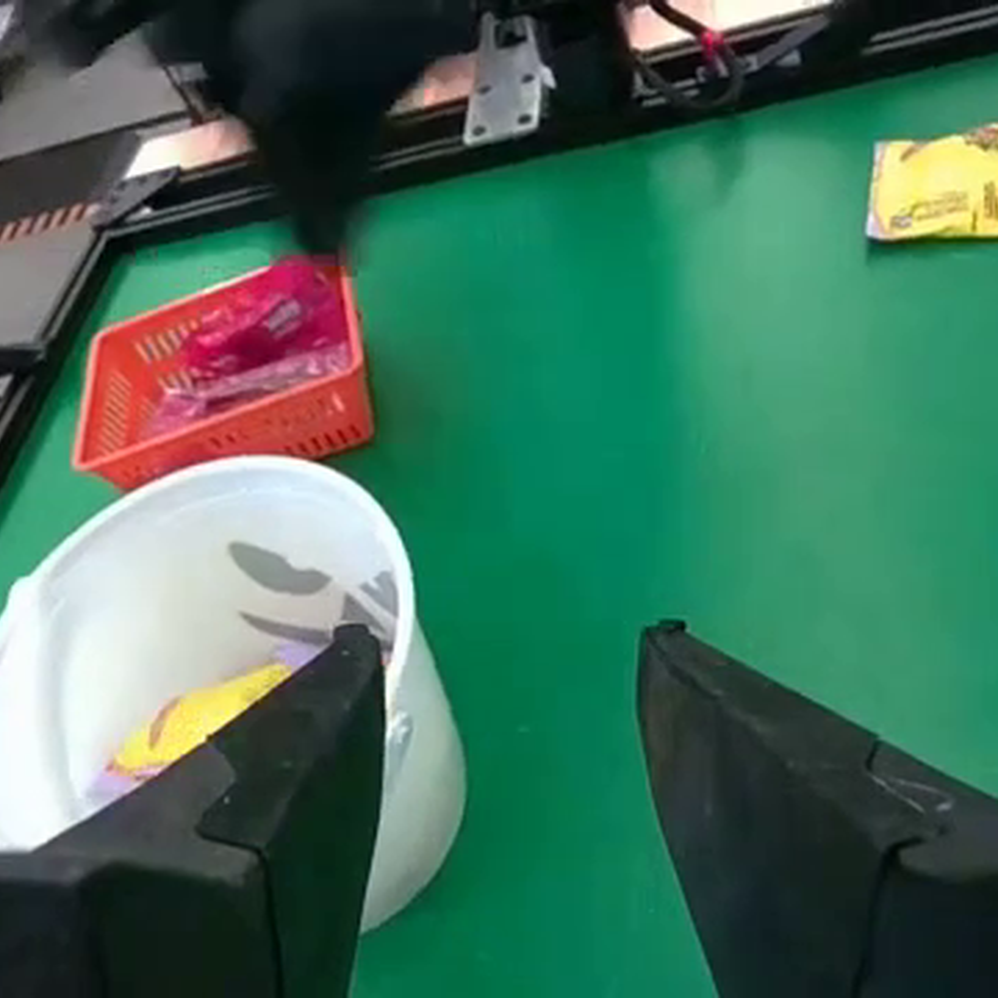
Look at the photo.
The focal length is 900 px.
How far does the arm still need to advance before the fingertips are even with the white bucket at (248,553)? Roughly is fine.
0.21 metres
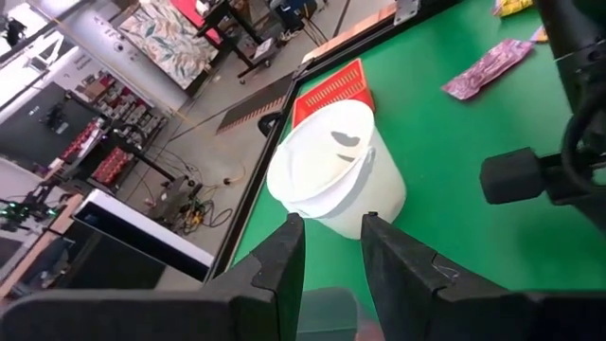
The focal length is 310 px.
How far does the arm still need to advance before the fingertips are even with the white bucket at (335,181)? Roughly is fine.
0.18 metres
